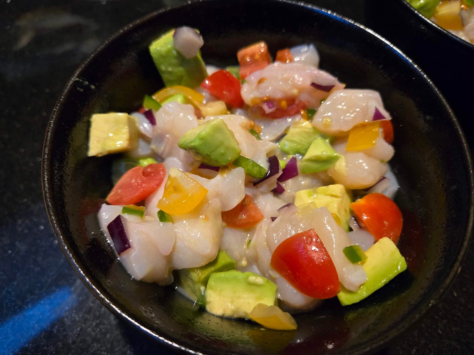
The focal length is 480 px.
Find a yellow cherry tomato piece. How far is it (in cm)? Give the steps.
Pixel: (179, 90)
Edge pixels: (154, 93), (203, 97)
Size in the image = √((203 − 154)² + (97 − 93)²) = 49 px
Actual size ≈ 2.1 cm
Depth = focal length × actual size ÷ size in the image = 480 × 2.1 ÷ 49 = 20.6 cm
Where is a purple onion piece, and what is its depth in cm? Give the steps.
Pixel: (118, 234)
Edge pixels: (115, 217), (122, 252)
Size in the image = √((122 − 115)² + (252 − 217)²) = 36 px
Actual size ≈ 1.1 cm
Depth = focal length × actual size ÷ size in the image = 480 × 1.1 ÷ 36 = 14.7 cm
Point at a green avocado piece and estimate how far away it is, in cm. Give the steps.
Pixel: (238, 293)
Edge pixels: (205, 296), (276, 288)
Size in the image = √((276 − 205)² + (296 − 288)²) = 71 px
Actual size ≈ 2.3 cm
Depth = focal length × actual size ÷ size in the image = 480 × 2.3 ÷ 71 = 15.5 cm
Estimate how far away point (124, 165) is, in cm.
18.6
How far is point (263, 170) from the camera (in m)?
0.168
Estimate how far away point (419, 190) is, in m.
0.181
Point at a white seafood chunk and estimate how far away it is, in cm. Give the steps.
Pixel: (287, 84)
Edge pixels: (242, 86), (342, 84)
Size in the image = √((342 − 242)² + (86 − 84)²) = 100 px
Actual size ≈ 4.0 cm
Depth = focal length × actual size ÷ size in the image = 480 × 4.0 ÷ 100 = 19.2 cm
